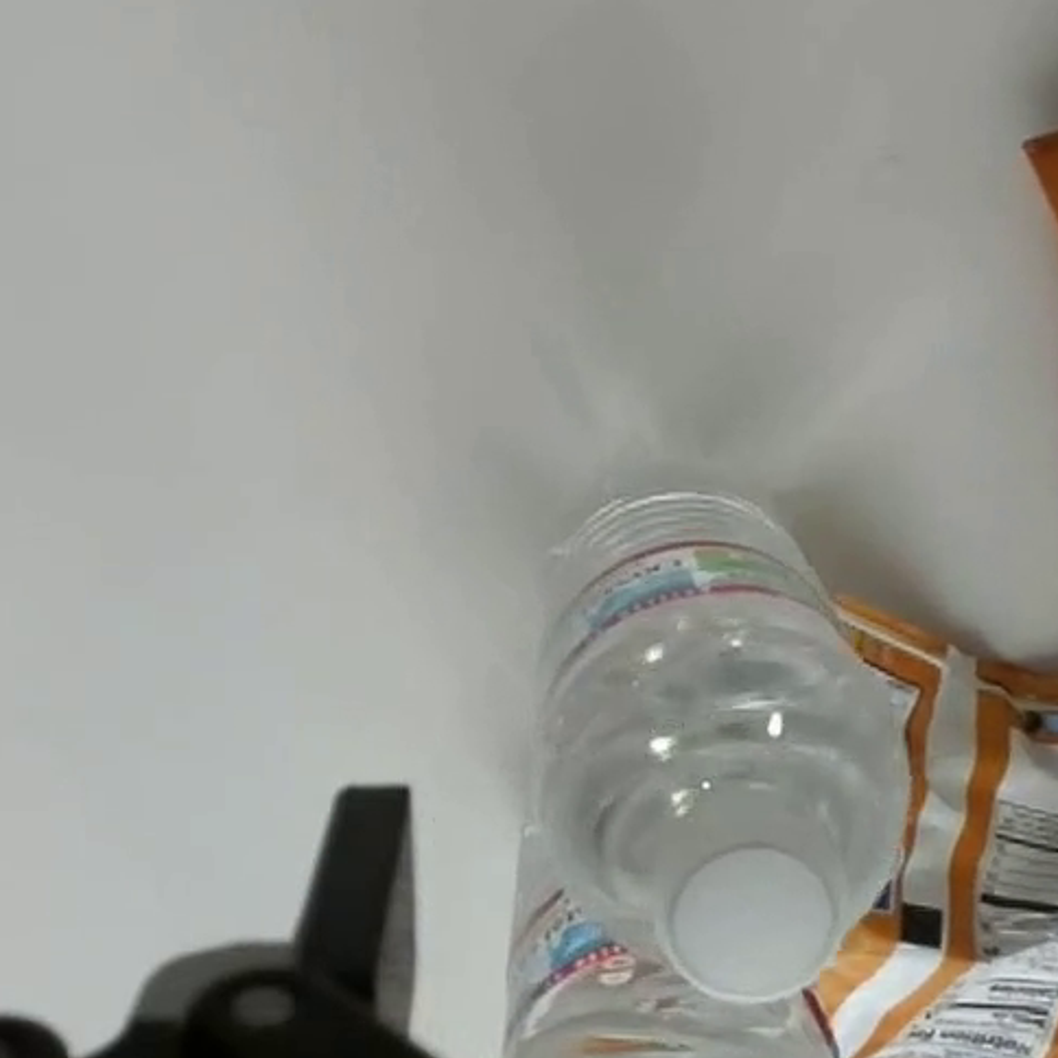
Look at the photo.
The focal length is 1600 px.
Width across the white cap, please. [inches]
0.9 inches
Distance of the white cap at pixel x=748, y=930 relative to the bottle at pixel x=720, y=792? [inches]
0.8 inches
